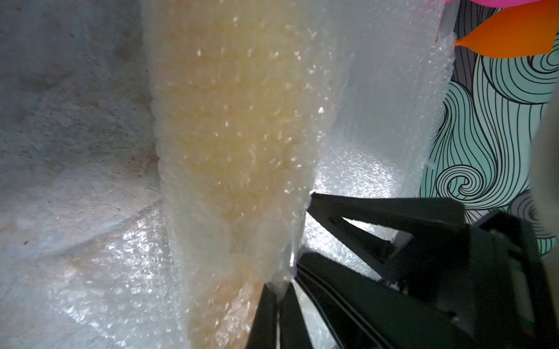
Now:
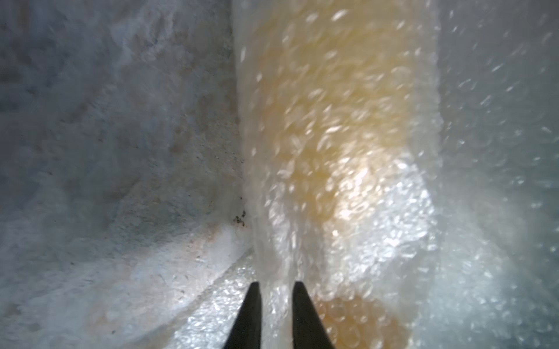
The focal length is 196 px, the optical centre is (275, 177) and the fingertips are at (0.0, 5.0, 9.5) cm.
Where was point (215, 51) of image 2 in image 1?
out of view
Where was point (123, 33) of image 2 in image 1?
out of view
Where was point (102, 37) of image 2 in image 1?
out of view
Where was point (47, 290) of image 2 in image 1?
out of view
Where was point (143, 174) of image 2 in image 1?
[78, 69]
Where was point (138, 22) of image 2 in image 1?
out of view
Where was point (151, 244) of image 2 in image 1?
[83, 151]
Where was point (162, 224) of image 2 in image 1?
[99, 132]
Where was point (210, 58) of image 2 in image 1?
out of view
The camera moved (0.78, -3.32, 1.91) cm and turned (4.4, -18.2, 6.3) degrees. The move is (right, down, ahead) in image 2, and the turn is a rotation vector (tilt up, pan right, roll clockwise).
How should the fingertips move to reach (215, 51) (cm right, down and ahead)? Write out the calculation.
Match in image 1: out of view, so can't triangulate
Depth ≈ 12.7 cm
Right of the camera ≈ -3.9 cm
Down from the camera ≈ -7.7 cm
Offset = (right, down, depth) − fingertips = (-3.9, -7.7, 12.7) − (0.0, 5.0, 9.5) = (-3.9, -12.7, 3.2) cm
Would the fingertips close on that exact spot? no
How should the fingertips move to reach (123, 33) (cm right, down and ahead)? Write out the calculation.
Match in image 1: out of view, so can't triangulate
Depth ≈ 11.0 cm
Right of the camera ≈ -8.6 cm
Down from the camera ≈ -7.6 cm
Offset = (right, down, depth) − fingertips = (-8.6, -7.6, 11.0) − (0.0, 5.0, 9.5) = (-8.6, -12.6, 1.5) cm
Would the fingertips close on that exact spot? no
